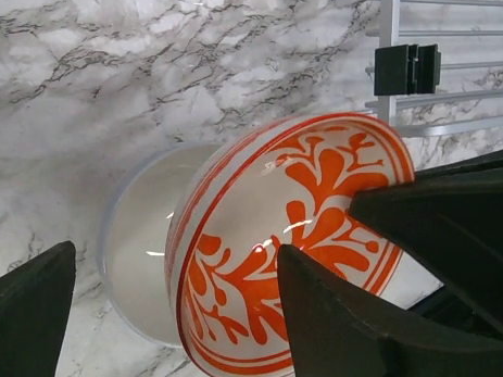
If the gripper is at the image centre, which way, right or left, must it move in the image to get away from the black clip at [406, 70]?

Left.

If the image were rotated a full 360 degrees, which side would the black clip at [406, 70] be on, right or left?

Right.

